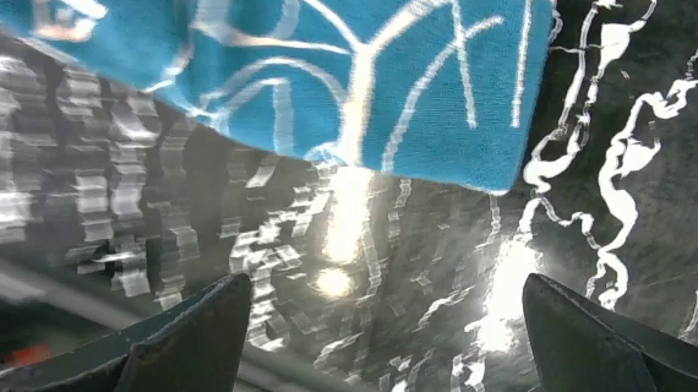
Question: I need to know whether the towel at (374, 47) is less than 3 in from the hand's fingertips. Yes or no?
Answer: No.

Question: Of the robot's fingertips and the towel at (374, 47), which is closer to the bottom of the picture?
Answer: The robot's fingertips.

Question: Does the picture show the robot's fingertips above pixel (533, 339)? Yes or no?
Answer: Yes.

